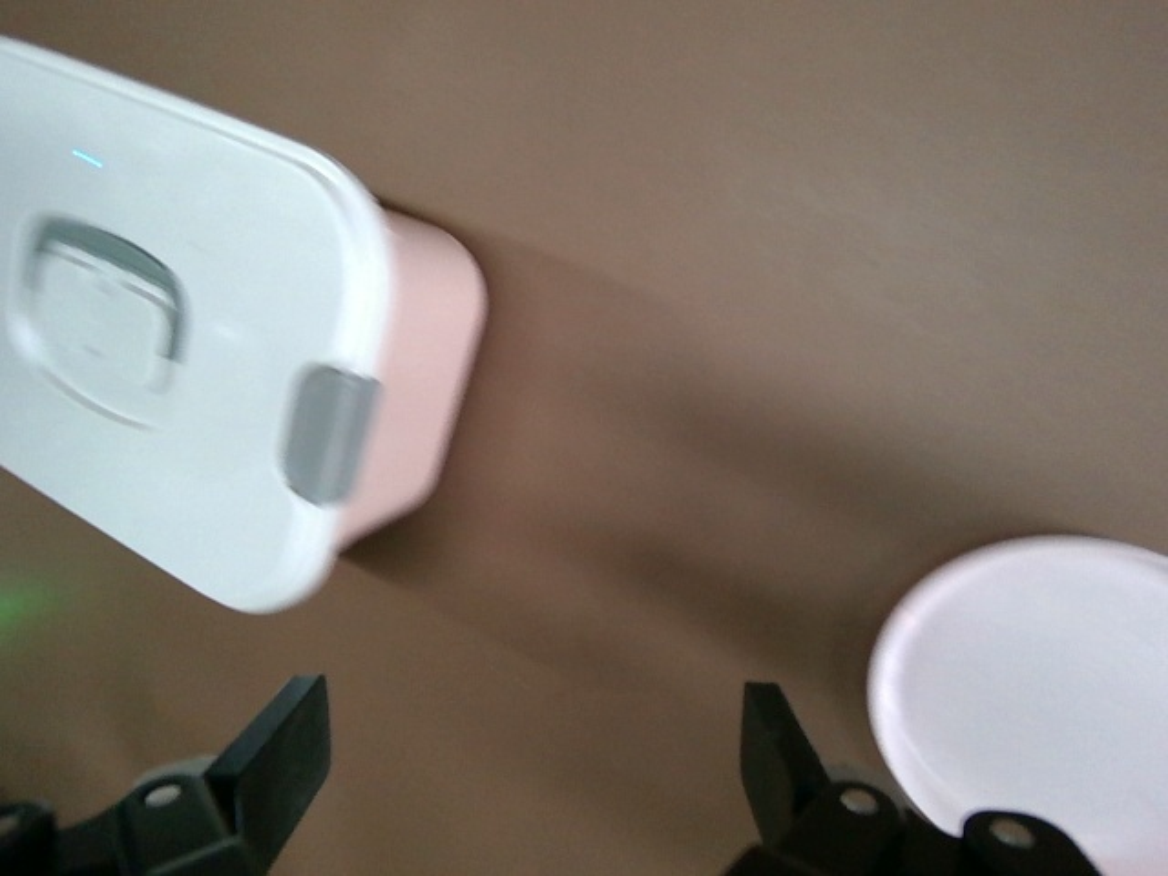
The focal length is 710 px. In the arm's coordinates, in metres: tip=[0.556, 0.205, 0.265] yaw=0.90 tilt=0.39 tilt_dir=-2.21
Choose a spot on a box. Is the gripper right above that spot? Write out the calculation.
Box: pixel (181, 311)
Spot straight below the gripper: (741, 485)
Gap right in the picture ≈ -0.250 m
Gap up in the picture ≈ 0.101 m
Picture right, in the arm's axes = (cos(yaw), sin(yaw)) = (cos(0.90), sin(0.90)) = (0.622, 0.783)
Picture up, in the arm's axes = (-sin(yaw), cos(yaw)) = (-0.783, 0.622)
Move = gap right × picture right + gap up × picture up = -0.250 × (0.622, 0.783) + 0.101 × (-0.783, 0.622) = (-0.235, -0.133) m
New position = tip + move = (0.556, 0.205) + (-0.235, -0.133) = (0.321, 0.072) m
Distance to move = √((-0.235)² + (-0.133)²) = 0.270 m
Lined up (within 0.02 m)? 0.270 ≥ 0.02, so no
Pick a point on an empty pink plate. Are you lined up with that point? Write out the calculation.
Empty pink plate: pixel (1039, 701)
Spot straight below the gripper: (741, 485)
Gap right in the picture ≈ 0.159 m
Gap up in the picture ≈ -0.107 m
Picture right, in the arm's axes = (cos(yaw), sin(yaw)) = (cos(0.90), sin(0.90)) = (0.622, 0.783)
Picture up, in the arm's axes = (-sin(yaw), cos(yaw)) = (-0.783, 0.622)
Move = gap right × picture right + gap up × picture up = 0.159 × (0.622, 0.783) + (-0.107) × (-0.783, 0.622) = (0.183, 0.058) m
New position = tip + move = (0.556, 0.205) + (0.183, 0.058) = (0.739, 0.263) m
Distance to move = √(0.183² + 0.058²) = 0.192 m
Lined up (within 0.02 m)? 0.192 ≥ 0.02, so no
